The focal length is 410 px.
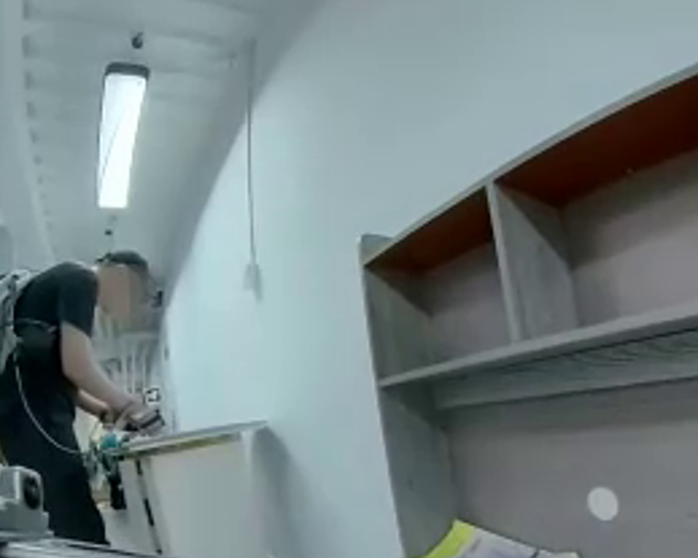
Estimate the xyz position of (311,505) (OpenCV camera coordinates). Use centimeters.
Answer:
(-17.0, 76.8, 131.0)

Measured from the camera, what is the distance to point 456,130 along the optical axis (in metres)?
0.806

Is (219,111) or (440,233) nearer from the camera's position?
(440,233)

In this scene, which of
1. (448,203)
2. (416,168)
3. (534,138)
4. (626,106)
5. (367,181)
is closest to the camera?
(626,106)

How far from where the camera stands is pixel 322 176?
1331 mm

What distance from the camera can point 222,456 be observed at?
1217 mm

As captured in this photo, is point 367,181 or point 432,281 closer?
point 432,281

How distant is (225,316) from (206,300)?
455 mm

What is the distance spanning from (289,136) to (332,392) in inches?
38.05

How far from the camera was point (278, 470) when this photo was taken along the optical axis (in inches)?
61.56

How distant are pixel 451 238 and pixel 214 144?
2461 millimetres

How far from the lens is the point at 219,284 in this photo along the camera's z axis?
2374 millimetres

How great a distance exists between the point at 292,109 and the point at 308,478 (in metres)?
1.339

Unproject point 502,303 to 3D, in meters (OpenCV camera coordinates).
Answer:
(0.242, 0.031, 0.632)

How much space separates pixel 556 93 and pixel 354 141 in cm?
64.3

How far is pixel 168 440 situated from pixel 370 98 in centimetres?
105.7

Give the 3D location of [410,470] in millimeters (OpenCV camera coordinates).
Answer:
(96, 328, 652)

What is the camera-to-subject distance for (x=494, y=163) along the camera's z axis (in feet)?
2.320

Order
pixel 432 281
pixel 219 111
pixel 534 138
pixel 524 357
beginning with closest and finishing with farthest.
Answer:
1. pixel 524 357
2. pixel 534 138
3. pixel 432 281
4. pixel 219 111

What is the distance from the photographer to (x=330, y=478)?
118.7 cm

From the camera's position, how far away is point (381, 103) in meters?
1.074

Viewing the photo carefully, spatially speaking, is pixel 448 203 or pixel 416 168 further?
pixel 416 168

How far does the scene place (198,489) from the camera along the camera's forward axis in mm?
1161
